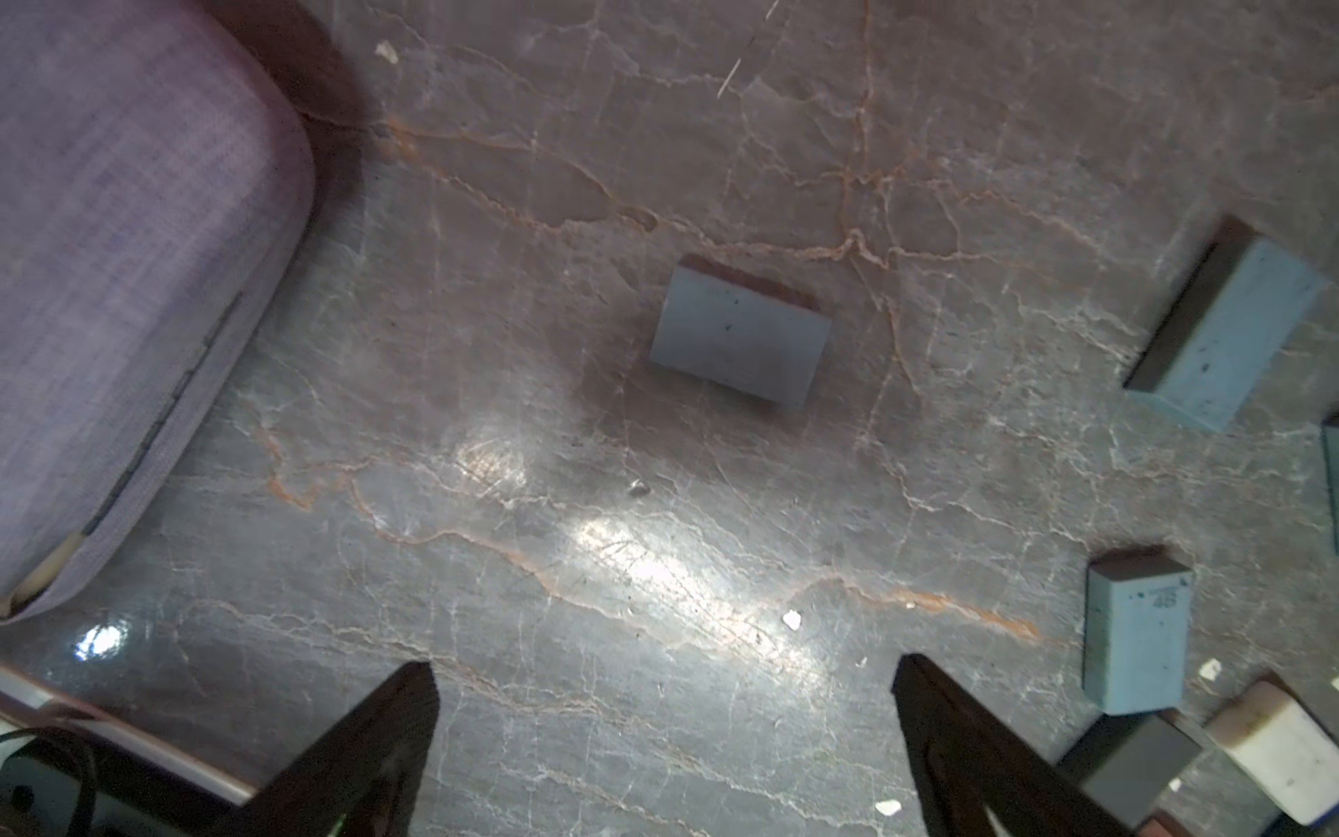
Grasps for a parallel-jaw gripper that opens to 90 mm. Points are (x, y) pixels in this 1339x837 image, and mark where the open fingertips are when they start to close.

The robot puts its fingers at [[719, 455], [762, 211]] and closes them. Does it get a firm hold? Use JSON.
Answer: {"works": true}

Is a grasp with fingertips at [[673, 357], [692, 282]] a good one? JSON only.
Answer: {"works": false, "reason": "too_narrow"}

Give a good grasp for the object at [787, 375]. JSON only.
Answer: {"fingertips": [[709, 421], [764, 249]]}

